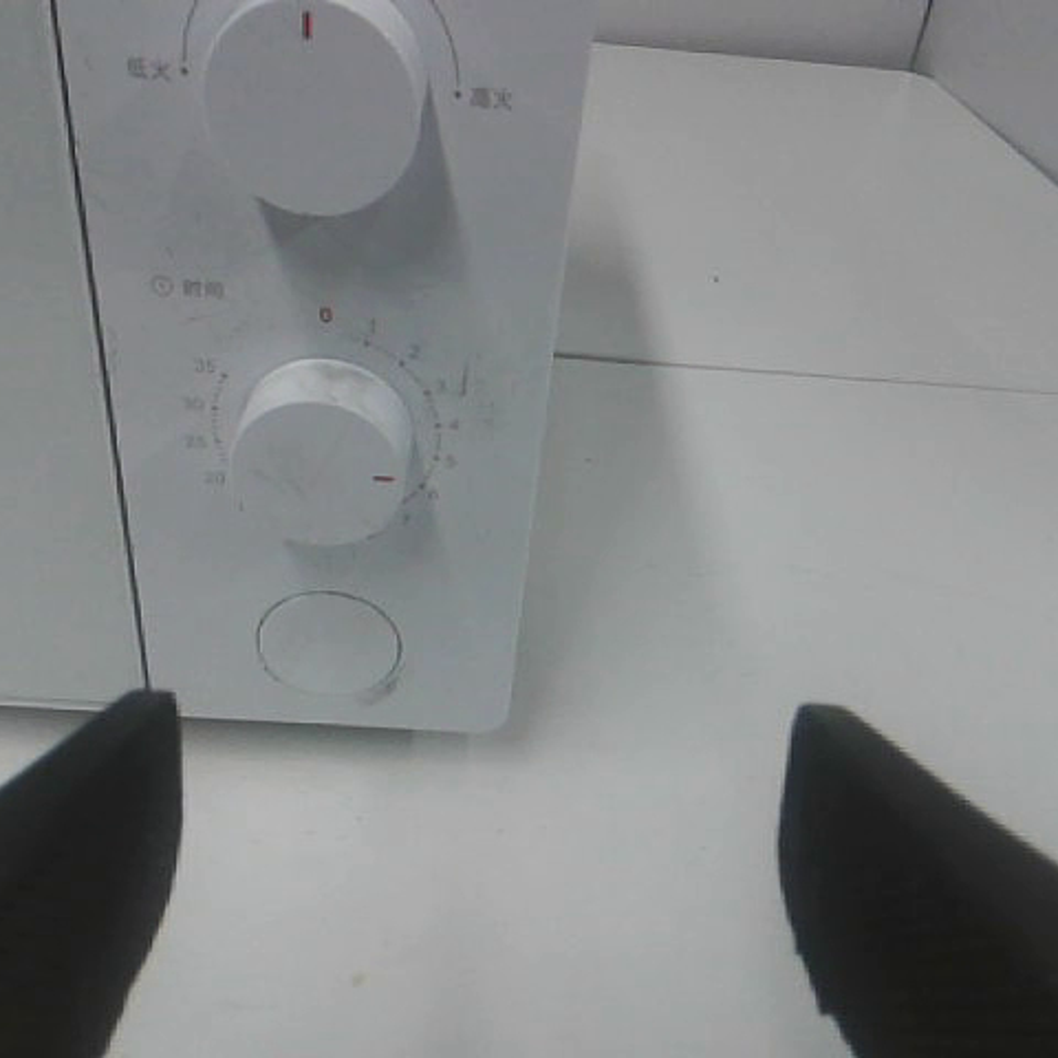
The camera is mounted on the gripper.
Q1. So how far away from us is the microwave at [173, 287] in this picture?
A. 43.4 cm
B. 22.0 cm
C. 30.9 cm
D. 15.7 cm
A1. B

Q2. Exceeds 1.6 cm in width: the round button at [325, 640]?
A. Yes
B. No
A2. A

